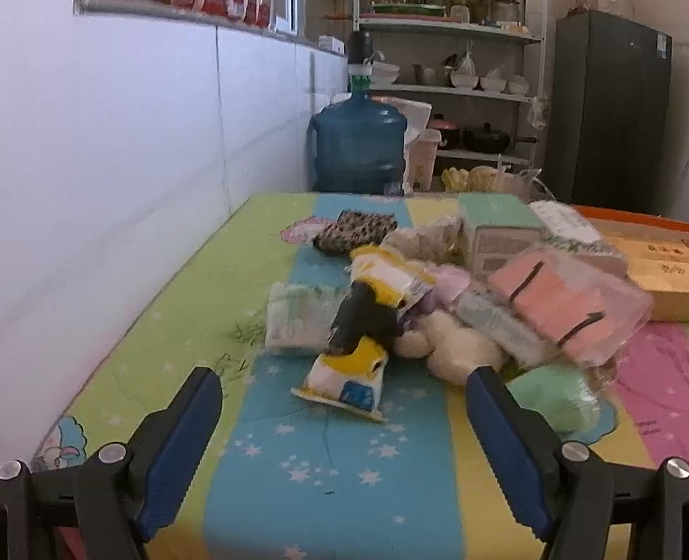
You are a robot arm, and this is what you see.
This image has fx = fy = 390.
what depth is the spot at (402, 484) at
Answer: 19.2 cm.
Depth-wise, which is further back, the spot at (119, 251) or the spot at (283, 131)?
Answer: The spot at (283, 131).
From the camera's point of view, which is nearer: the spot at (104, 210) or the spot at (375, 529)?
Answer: The spot at (375, 529).
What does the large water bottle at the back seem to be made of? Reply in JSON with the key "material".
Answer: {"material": "plastic"}
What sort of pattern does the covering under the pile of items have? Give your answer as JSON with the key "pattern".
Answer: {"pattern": "colourful stripes with stars"}
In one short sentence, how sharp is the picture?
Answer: The picture is somewhat soft and grainy, but the main items can still be made out.
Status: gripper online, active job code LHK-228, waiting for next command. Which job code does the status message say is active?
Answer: LHK-228
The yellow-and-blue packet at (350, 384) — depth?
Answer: 23.8 cm.
